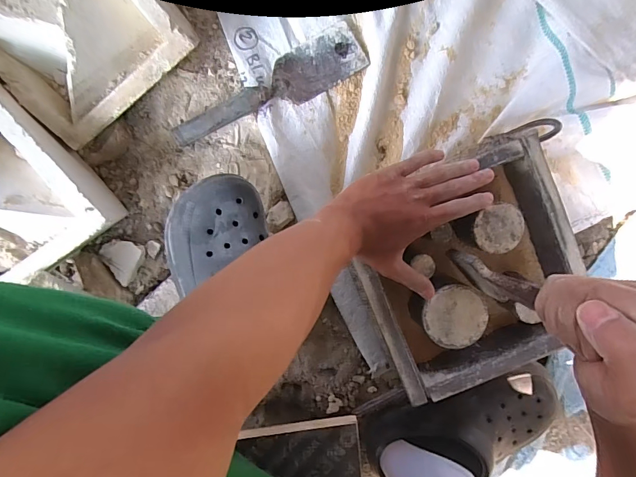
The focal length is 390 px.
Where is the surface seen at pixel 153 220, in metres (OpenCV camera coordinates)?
(-0.224, -0.025, 0.537)

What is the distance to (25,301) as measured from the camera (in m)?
0.185

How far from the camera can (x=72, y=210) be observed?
0.451 meters

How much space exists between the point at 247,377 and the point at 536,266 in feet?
1.465

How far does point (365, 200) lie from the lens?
1.289ft

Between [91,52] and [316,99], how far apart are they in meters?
0.268

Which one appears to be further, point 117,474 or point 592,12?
point 592,12

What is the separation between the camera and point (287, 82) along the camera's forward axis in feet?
1.708

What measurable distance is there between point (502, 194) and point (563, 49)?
0.210 m

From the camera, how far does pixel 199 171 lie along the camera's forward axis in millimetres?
538

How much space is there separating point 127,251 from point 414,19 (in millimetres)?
487

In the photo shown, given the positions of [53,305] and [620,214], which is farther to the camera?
[620,214]

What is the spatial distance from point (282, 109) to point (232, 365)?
0.425 m

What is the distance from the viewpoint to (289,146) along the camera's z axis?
1.710ft

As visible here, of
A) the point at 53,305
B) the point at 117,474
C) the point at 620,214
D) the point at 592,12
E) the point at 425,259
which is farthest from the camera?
the point at 620,214

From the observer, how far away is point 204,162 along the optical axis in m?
0.533

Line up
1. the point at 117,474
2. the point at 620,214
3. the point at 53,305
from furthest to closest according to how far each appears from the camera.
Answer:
the point at 620,214 → the point at 53,305 → the point at 117,474

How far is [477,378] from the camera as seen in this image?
450mm

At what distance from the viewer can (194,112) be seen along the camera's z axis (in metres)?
0.518

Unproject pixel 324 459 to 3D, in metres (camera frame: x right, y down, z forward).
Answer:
(0.007, 0.251, 0.450)

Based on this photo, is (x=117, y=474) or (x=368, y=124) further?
(x=368, y=124)

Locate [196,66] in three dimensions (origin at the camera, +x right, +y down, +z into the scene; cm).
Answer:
(-15.8, -22.5, 51.6)

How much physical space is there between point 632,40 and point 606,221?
9.24 inches
